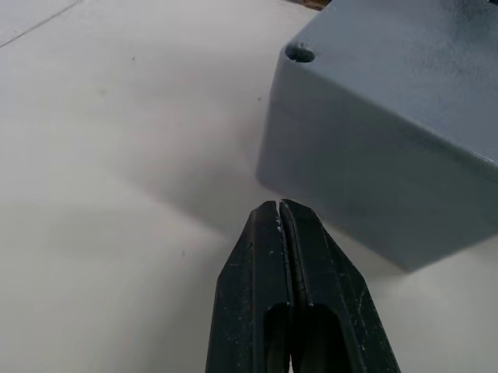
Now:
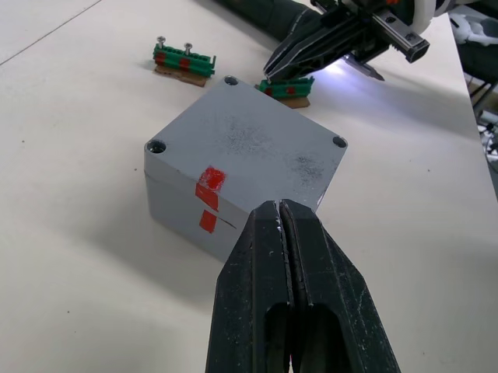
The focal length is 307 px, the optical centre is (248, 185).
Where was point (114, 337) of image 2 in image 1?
hidden
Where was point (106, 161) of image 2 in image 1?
[224, 87]
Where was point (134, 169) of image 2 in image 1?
[256, 99]
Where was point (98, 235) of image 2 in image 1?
[216, 168]
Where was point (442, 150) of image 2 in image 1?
out of view
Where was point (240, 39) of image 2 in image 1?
out of view
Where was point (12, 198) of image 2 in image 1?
[120, 118]
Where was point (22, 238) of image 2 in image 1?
[130, 162]
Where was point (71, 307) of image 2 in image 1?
[186, 252]
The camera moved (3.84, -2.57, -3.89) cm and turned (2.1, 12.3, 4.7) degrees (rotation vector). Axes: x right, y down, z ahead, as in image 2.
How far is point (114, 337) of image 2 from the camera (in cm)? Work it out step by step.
Same point in image 1: hidden, so can't triangulate
Estimated depth ≈ 13.2 cm
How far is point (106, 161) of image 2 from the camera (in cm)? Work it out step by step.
Same point in image 1: (224, 87)
Lens distortion: small
With the camera's turn undone = (224, 87) rotated by (-2.1, -12.3, -4.7) degrees = (148, 100)
Shift in y = 100 − 161 = -61 px
Pixels from centre = 100 − 185 = -85 px
Depth = (focal length × move down − pixels from centre × move ahead) ÷ shift = (307 × (-2.57) − (-85) × (-3.89)) ÷ (-61) = (-788.99 − 330.65) ÷ (-61) = -1119.64 ÷ (-61) = 18.4 cm
